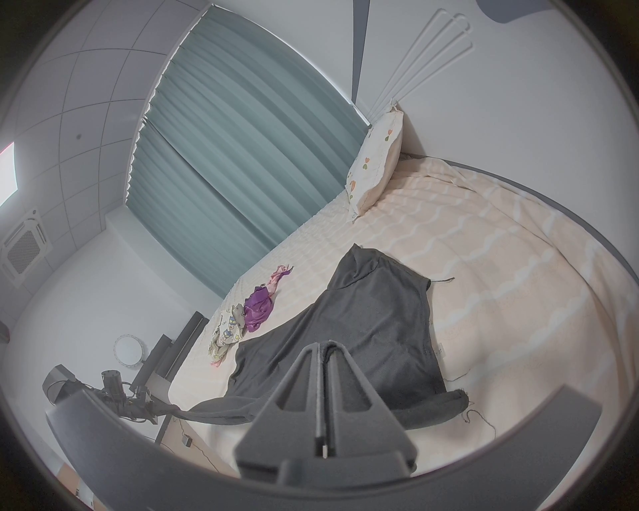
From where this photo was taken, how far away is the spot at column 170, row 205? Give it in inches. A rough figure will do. 71 inches
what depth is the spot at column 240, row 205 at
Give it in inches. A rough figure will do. 69 inches
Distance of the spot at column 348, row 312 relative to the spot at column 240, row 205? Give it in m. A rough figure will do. 1.84 meters
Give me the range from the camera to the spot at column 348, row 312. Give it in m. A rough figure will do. 0.32 meters
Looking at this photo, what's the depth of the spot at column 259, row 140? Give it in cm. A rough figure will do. 137 centimeters
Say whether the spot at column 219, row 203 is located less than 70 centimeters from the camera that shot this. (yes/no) No
